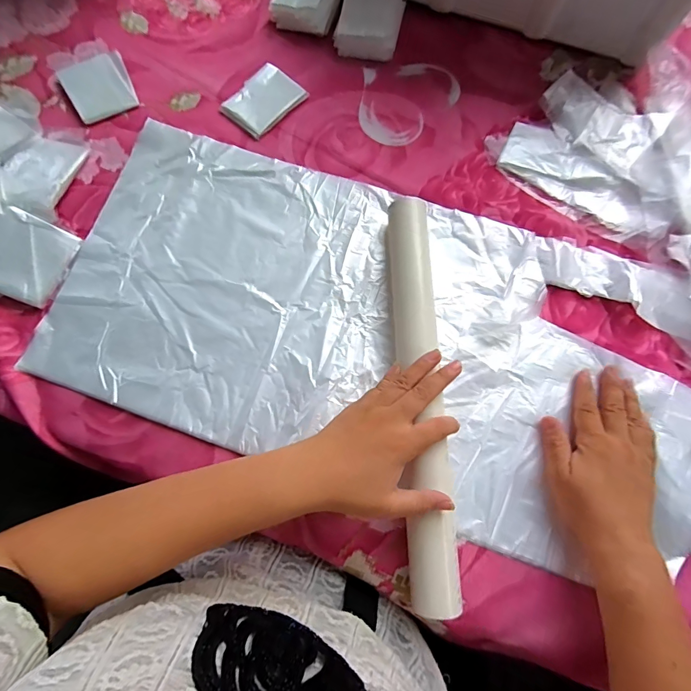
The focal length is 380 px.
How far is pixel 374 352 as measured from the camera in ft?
1.226

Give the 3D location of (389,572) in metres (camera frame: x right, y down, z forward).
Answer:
(0.038, 0.197, 0.329)

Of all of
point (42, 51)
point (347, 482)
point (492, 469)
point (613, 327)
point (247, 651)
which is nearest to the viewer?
point (247, 651)

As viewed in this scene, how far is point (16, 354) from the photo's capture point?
38.2 centimetres

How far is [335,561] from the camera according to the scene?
33.1 centimetres

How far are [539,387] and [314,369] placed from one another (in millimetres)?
215

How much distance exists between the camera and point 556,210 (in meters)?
0.408

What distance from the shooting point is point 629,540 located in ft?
0.928

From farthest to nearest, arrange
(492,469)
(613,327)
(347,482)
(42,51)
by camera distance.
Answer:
(42,51) > (613,327) > (492,469) > (347,482)

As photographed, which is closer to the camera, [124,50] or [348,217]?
[348,217]

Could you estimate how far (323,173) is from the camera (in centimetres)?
41.9

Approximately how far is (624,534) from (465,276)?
9.94 inches

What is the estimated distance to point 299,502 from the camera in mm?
272

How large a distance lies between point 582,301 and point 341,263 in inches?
9.77

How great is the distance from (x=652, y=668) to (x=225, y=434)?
35.7cm

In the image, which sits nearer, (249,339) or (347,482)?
(347,482)

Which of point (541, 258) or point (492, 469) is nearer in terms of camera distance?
point (492, 469)

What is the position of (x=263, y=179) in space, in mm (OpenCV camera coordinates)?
(-90, -183, 419)

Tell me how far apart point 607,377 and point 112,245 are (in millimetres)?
509

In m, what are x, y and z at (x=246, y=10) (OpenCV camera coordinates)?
(-0.124, -0.420, 0.476)

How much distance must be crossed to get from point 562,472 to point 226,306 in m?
0.345

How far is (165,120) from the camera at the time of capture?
0.440 m

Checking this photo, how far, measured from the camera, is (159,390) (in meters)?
0.365
